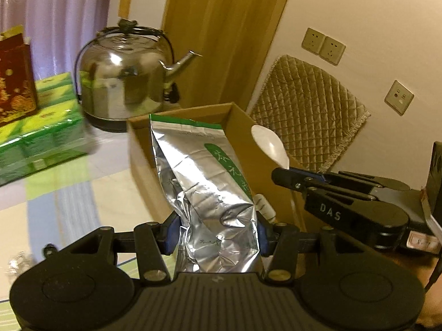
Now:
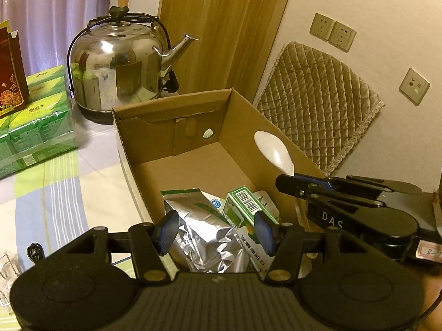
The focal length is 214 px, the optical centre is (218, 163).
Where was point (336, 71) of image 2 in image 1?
[325, 83]
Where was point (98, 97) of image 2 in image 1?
[106, 105]
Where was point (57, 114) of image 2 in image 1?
[69, 121]
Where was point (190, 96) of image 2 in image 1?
[196, 109]
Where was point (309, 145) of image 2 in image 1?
[299, 152]
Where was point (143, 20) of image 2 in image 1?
[147, 33]
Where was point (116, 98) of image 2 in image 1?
[124, 107]
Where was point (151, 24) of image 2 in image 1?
[157, 38]
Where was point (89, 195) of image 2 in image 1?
[102, 198]
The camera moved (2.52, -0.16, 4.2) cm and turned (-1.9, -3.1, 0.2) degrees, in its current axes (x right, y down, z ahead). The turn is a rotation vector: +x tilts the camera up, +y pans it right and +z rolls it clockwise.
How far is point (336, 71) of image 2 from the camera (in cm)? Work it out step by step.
Same point in image 1: (325, 83)
Lens distortion: too large to triangulate
Estimated depth ≈ 55.0 cm
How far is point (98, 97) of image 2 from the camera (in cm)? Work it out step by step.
Same point in image 1: (106, 105)
Lens distortion: too large to triangulate
Estimated depth ≈ 37.7 cm
